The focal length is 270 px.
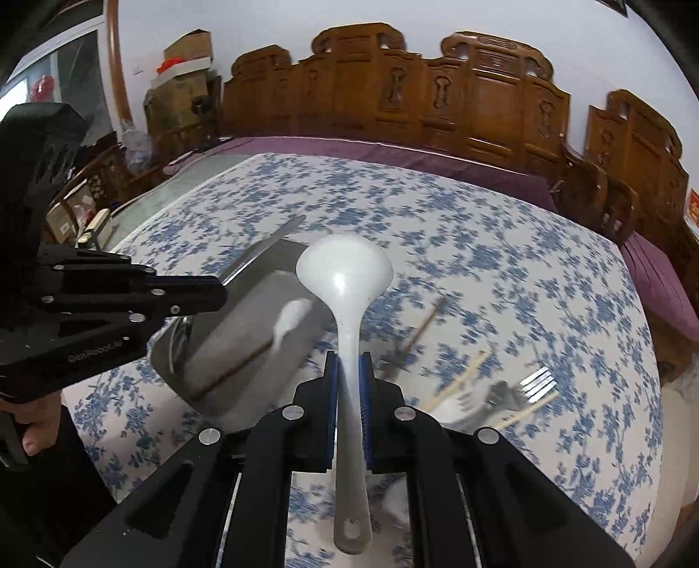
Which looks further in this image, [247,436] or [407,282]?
[407,282]

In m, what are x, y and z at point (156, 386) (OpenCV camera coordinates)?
(-0.219, 0.105, 0.237)

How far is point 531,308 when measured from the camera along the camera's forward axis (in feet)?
0.959

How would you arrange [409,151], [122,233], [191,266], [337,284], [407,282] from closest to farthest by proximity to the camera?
1. [337,284]
2. [407,282]
3. [191,266]
4. [122,233]
5. [409,151]

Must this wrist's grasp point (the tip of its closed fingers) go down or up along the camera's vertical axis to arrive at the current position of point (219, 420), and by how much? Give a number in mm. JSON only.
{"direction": "down", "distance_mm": 84}

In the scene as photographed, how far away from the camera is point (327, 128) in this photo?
1248 millimetres

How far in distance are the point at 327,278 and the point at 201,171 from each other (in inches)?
33.72

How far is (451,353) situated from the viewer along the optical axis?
0.261m

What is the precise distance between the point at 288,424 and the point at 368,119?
4.583 ft

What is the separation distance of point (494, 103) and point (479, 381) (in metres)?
1.195

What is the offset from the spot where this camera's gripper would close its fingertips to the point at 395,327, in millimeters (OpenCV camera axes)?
(50, -1, 159)

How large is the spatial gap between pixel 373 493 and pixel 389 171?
0.621 metres

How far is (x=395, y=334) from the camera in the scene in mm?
282

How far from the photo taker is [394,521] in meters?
0.155

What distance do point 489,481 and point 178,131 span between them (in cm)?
205.9

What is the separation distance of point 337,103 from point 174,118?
3.829 feet

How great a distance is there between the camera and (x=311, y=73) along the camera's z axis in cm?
111.0

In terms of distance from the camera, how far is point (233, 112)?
1456 mm

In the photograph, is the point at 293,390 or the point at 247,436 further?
the point at 293,390

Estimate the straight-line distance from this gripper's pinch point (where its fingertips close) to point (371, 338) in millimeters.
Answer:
152

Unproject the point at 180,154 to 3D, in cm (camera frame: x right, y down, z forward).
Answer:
(-113.3, -94.8, 137.4)

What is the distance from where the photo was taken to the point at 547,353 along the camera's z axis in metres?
0.247

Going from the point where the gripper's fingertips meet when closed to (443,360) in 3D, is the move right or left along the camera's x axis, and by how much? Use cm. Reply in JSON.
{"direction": "right", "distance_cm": 9.5}

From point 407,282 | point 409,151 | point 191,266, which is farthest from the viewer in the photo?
point 409,151

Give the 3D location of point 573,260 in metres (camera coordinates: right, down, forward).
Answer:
(0.408, -0.063, 0.358)

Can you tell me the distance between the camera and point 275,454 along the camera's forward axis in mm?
61

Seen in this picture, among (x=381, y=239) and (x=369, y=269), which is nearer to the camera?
(x=369, y=269)
